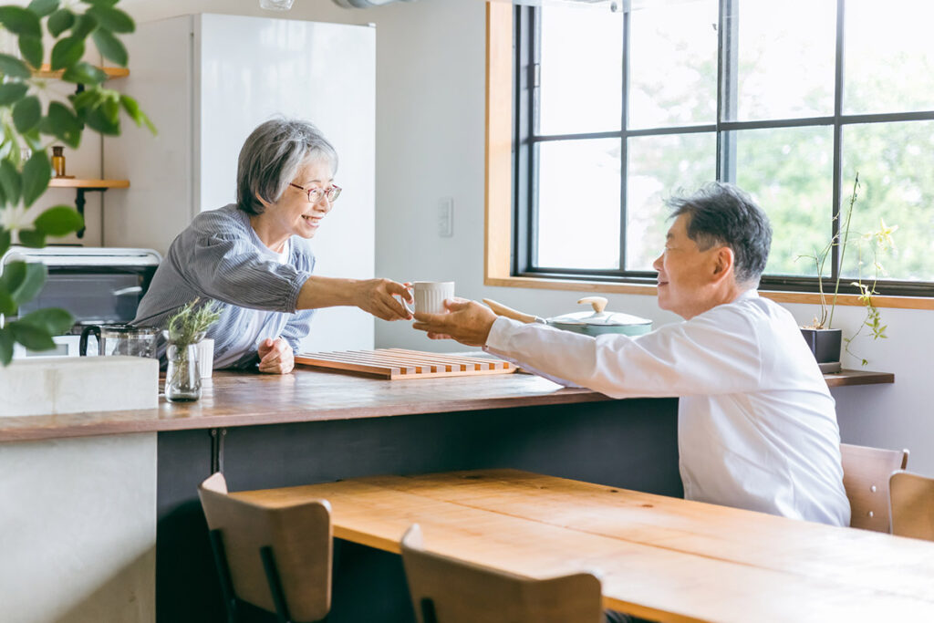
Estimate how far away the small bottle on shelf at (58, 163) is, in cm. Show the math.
Edges: (57, 145), (59, 177)
Physical size ≈ 14.7 cm
Apparent size = √((59 - 57)² + (177 - 145)²) = 32 px
Focal length ≈ 1080 px
Depth = focal length × physical size / apparent size = 1080 × 14.7 / 32 = 496.1 cm
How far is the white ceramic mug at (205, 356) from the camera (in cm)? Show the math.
Edges: (206, 337), (206, 379)
Physical size ≈ 9.8 cm
Apparent size = 379 - 337 = 42 px
Depth = focal length × physical size / apparent size = 1080 × 9.8 / 42 = 252.0 cm
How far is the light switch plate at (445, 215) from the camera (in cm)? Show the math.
Edges: (446, 197), (445, 238)
Physical size ≈ 18.4 cm
Apparent size = √((446 - 445)² + (238 - 197)²) = 41 px
Depth = focal length × physical size / apparent size = 1080 × 18.4 / 41 = 484.7 cm
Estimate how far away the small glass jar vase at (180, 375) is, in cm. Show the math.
Edges: (183, 344), (183, 401)
Physical size ≈ 11.0 cm
Apparent size = 401 - 344 = 57 px
Depth = focal length × physical size / apparent size = 1080 × 11.0 / 57 = 208.4 cm
